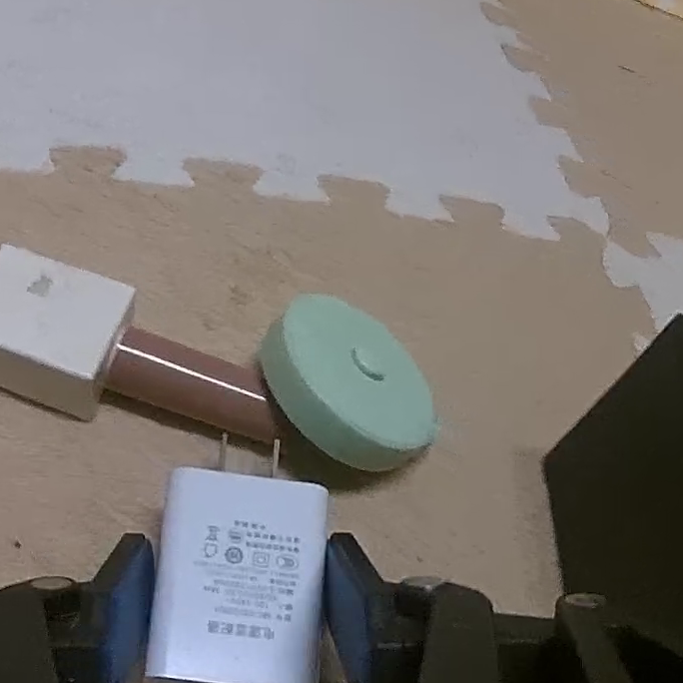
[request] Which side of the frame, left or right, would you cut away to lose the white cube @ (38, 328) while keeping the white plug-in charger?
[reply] left
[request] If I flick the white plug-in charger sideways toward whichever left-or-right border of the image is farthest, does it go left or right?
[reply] right
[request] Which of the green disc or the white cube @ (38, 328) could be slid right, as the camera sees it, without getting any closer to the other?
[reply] the green disc
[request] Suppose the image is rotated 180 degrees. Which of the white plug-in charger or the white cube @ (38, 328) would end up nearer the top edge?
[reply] the white plug-in charger
